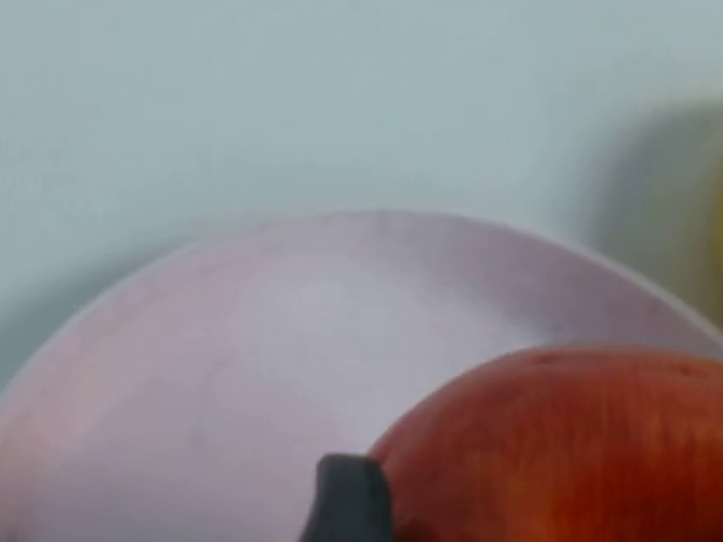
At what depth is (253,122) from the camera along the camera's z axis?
255mm

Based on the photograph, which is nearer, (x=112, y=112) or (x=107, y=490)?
(x=107, y=490)

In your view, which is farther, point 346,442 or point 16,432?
point 346,442

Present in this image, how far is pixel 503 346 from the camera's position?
0.768 ft

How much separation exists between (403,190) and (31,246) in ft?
0.294

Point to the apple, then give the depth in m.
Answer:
[598, 480], 0.108 m

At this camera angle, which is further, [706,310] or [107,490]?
[706,310]

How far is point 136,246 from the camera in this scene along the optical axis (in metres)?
0.235

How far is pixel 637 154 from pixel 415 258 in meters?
0.080

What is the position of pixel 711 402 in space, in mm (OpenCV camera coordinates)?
(38, 14, 115)

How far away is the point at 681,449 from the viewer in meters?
0.110

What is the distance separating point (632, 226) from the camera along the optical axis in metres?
0.262

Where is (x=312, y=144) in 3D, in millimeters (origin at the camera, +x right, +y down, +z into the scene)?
(-12, -31, 255)

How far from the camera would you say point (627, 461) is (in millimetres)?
109

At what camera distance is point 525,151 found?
0.871 ft

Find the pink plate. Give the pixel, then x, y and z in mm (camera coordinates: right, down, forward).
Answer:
[176, 412], at (-39, 30, 213)

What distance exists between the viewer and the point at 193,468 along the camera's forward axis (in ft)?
0.688

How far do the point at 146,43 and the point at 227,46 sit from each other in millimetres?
20
